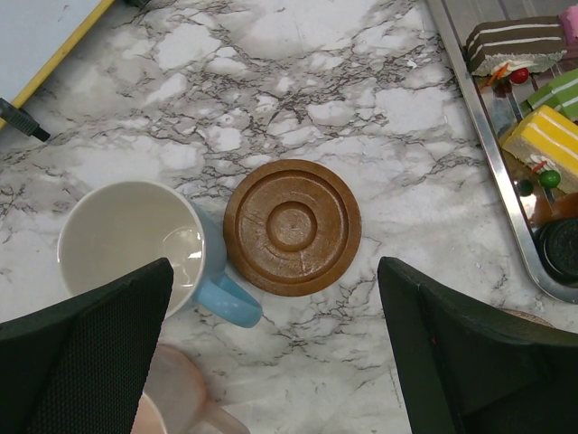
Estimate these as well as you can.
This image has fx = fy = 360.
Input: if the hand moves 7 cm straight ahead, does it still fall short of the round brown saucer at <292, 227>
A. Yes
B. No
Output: A.
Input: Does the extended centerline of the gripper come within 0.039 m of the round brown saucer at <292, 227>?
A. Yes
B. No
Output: B.
